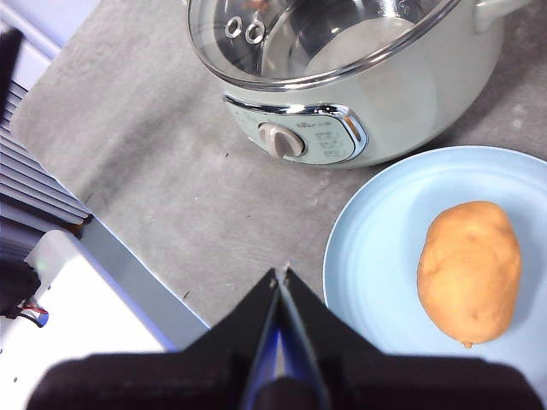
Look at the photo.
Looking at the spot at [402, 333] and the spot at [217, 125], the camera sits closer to the spot at [402, 333].
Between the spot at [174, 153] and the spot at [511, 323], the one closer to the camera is the spot at [511, 323].
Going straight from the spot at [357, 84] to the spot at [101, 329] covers 0.367 m.
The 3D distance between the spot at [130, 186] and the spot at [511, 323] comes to 0.427 m.
